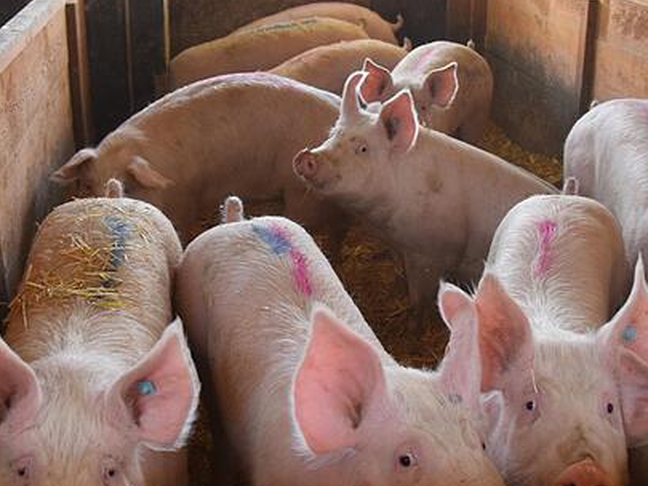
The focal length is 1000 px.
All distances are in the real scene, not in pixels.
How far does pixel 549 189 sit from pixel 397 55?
2.76 meters

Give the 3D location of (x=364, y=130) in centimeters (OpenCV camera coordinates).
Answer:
(20, -56, 496)

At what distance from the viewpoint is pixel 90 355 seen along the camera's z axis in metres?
2.81

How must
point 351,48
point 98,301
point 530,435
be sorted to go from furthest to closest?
point 351,48 → point 98,301 → point 530,435

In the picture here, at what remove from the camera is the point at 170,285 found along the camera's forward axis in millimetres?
3695

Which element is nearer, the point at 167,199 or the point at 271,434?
the point at 271,434

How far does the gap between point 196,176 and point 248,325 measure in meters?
2.48

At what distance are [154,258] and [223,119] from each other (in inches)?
84.5

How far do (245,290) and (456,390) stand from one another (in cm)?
102

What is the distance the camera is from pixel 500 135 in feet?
25.4

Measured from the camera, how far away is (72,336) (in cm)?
297

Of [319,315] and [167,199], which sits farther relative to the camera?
[167,199]

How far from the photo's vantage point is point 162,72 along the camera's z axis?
6.86 metres

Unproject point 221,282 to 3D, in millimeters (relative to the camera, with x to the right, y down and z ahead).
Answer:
(-349, 134, 3406)

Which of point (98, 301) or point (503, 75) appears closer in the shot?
point (98, 301)

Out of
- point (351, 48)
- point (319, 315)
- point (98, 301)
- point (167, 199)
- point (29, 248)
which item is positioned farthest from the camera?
point (351, 48)

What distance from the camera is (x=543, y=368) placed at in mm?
2674

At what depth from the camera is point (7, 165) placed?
3909mm

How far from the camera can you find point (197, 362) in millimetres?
3530

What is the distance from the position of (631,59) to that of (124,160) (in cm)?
283

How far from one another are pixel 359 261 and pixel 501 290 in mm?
3181

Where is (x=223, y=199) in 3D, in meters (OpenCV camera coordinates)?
(-0.57, -0.25, 5.71)

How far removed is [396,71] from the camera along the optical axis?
6.81 meters
